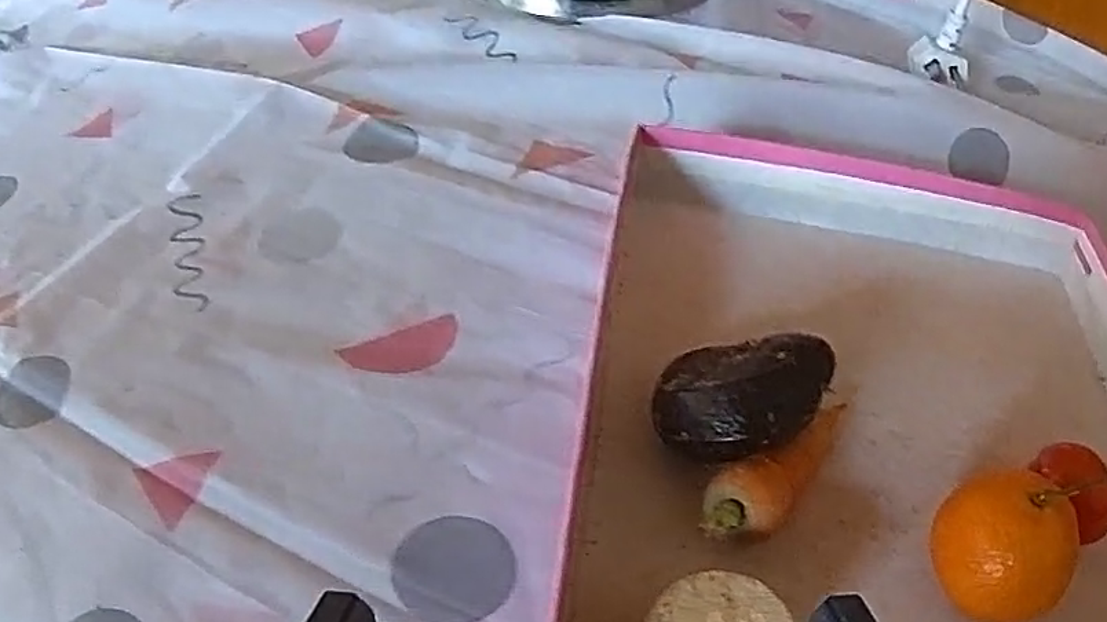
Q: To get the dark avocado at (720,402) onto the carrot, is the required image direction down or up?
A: Down
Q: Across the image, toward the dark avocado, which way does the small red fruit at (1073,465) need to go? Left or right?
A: Left
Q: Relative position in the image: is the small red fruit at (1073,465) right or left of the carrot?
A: Right
